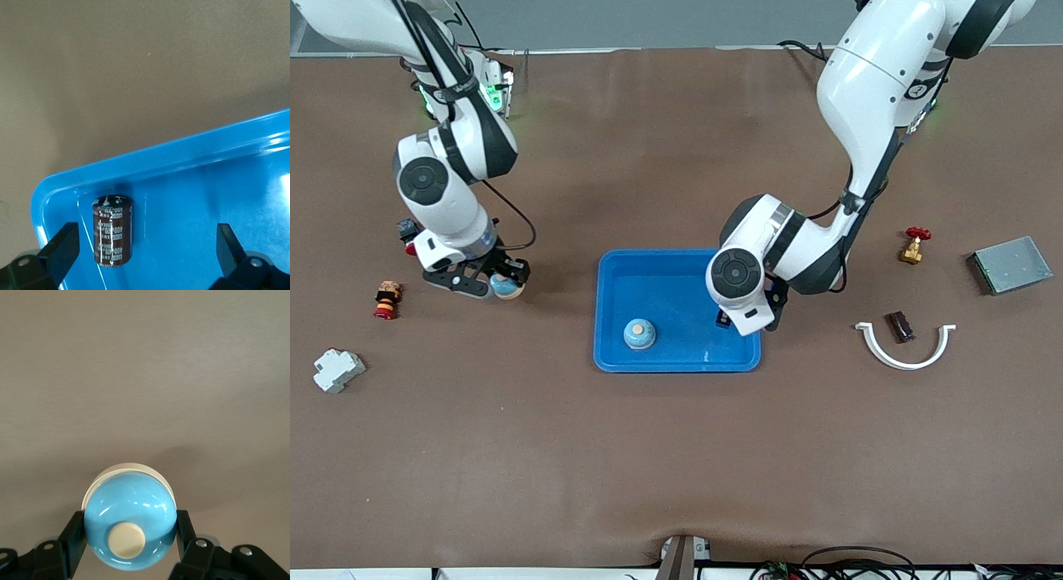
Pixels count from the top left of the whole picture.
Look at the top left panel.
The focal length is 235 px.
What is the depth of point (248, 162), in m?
0.16
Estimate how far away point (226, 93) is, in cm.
15.8
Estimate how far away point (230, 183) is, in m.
0.17
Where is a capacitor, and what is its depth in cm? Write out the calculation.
Location: (112, 229)
Edge pixels: (112, 195), (112, 267)
Size in the image = 267 - 195 = 72 px
True size: about 5.2 cm
Distance = focal length * true size / size in the image = 235 * 5.2 / 72 = 17.0 cm
